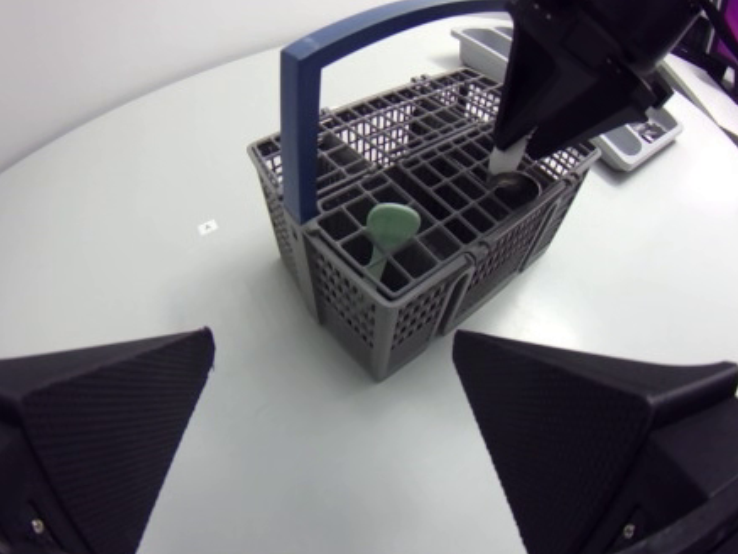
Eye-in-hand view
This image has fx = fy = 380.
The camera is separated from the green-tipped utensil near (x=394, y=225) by 0.171 metres.
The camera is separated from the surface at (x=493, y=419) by 0.097 metres.
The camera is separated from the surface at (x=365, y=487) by 0.226 metres.
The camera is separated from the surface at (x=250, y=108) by 0.468 metres.
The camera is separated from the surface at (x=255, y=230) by 0.345 metres.
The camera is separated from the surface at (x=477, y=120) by 0.248 metres.
